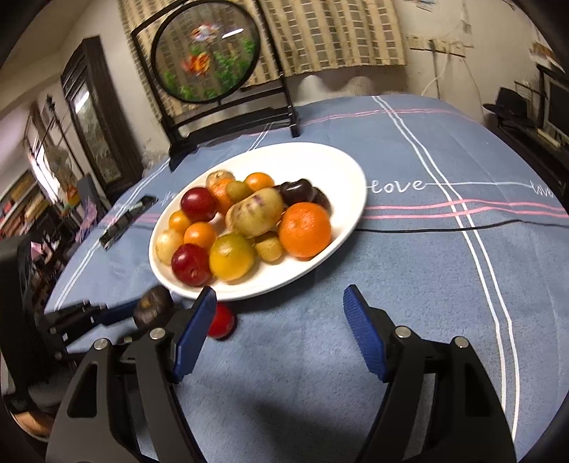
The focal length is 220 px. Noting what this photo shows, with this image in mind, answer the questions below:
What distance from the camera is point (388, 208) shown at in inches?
7.98

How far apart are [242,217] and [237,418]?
0.148m

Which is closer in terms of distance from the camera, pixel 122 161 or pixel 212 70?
pixel 212 70

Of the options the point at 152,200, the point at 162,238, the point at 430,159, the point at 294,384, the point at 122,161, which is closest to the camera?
the point at 294,384

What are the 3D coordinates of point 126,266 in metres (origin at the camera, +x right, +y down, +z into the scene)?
(-0.233, 0.051, 0.265)

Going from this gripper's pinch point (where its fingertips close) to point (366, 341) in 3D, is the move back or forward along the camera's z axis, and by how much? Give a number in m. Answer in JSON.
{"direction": "back", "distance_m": 0.049}

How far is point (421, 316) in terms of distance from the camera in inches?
4.76

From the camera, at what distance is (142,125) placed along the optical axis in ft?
4.036

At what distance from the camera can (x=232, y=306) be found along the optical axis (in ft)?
0.575

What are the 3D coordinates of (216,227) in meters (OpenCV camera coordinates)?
(-0.079, -0.007, 0.257)

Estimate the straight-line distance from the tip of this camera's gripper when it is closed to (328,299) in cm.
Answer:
4.5

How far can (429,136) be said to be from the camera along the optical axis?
0.903ft

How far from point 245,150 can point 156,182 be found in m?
0.244

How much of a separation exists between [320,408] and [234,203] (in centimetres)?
20.4

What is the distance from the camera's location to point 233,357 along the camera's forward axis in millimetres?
141

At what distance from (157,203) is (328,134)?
36.1 cm

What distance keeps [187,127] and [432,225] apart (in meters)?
1.442

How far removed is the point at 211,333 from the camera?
0.476ft

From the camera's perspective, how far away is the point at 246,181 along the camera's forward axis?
0.249 m

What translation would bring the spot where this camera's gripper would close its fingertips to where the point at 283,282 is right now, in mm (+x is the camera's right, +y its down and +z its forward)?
(0, -3, 13)

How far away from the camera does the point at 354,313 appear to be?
3.96 inches

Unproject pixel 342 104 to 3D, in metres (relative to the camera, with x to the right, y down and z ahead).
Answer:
(0.164, -0.344, 0.500)

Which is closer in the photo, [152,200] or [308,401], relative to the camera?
[308,401]

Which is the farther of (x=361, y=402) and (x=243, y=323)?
(x=243, y=323)

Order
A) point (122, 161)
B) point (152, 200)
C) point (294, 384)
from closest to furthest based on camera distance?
point (294, 384), point (152, 200), point (122, 161)

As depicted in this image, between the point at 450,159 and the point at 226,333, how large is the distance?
334 mm

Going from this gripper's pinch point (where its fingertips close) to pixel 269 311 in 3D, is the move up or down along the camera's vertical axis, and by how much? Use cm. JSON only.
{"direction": "down", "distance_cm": 2.5}
